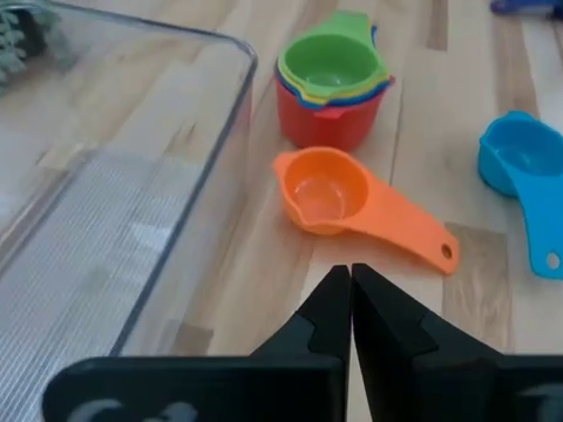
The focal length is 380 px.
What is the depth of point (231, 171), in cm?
28.4
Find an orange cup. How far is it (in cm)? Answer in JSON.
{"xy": [338, 198], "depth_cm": 27.0}
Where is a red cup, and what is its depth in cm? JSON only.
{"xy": [332, 127], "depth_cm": 26.7}
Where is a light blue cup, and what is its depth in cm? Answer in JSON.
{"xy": [526, 156], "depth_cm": 30.5}
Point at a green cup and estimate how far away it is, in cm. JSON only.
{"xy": [330, 60], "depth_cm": 28.9}
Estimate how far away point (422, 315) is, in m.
0.072
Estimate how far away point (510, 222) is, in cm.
27.7
